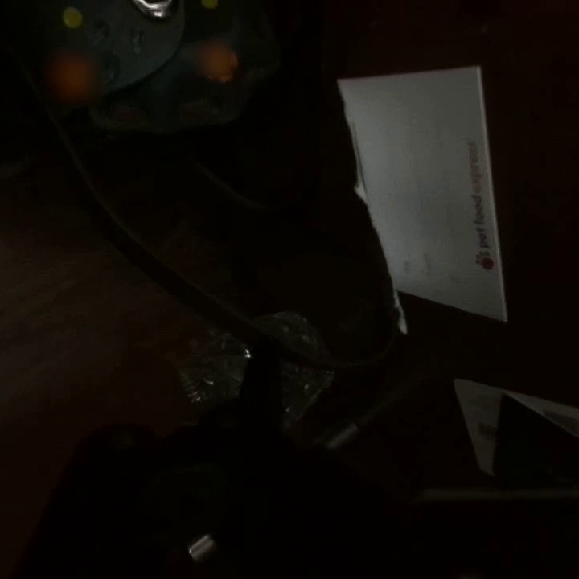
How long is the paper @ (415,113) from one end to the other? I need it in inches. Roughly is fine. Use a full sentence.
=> The true length of the paper @ (415,113), not its pixel size, is 4 inches.
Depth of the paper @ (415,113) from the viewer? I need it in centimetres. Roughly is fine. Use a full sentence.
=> The camera is separated from the paper @ (415,113) by 21 centimetres.
